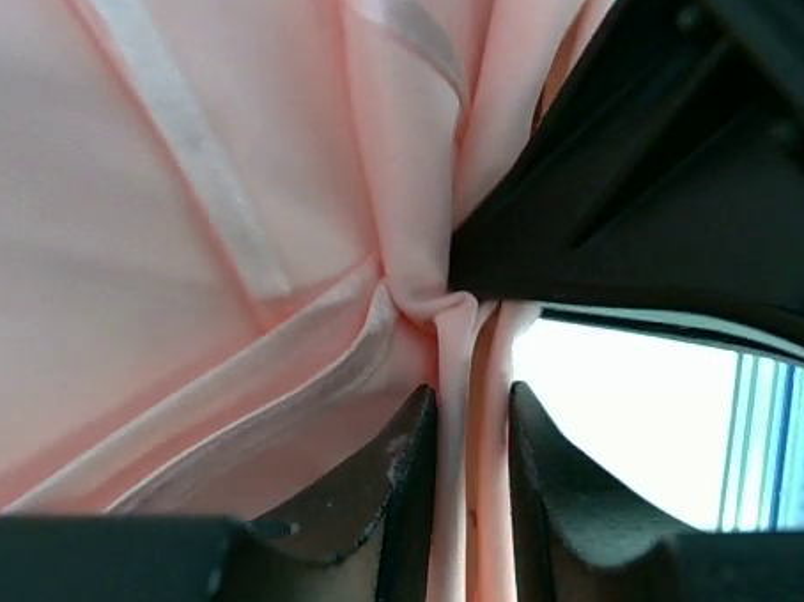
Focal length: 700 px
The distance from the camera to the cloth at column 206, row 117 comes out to 12.1 centimetres.
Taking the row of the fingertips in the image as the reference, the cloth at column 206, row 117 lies above it.
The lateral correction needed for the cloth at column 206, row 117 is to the left.
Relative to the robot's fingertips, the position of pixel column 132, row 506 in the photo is lower.
